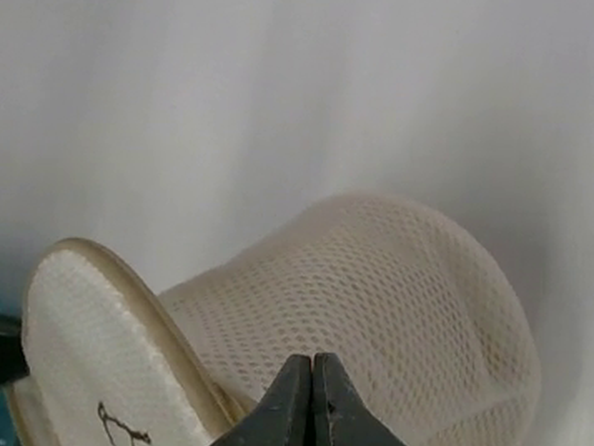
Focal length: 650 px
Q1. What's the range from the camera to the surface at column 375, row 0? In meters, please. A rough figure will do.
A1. about 0.44 meters

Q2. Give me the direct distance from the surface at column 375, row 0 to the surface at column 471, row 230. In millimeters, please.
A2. about 173 millimeters

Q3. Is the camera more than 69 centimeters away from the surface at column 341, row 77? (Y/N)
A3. N

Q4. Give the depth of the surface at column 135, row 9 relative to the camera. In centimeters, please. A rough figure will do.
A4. about 56 centimeters

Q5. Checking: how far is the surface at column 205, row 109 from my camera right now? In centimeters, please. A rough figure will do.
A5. about 50 centimeters

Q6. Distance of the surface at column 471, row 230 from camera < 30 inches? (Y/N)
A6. Y

